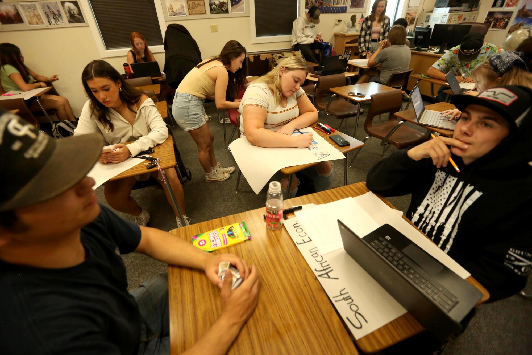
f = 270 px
how far is the black laptop keyboard at pixel (415, 275) from the white poster paper at pixel (346, 285) in real life
In millimeters, please. Roughly is fine.

157 millimeters

Depth of the black laptop keyboard from the viewer, in millimeters? Roughly is fine.

633 millimeters

depth from camera for the white poster paper at pixel (346, 285)
In millimeters, please. Roughly is fine.

652 millimeters

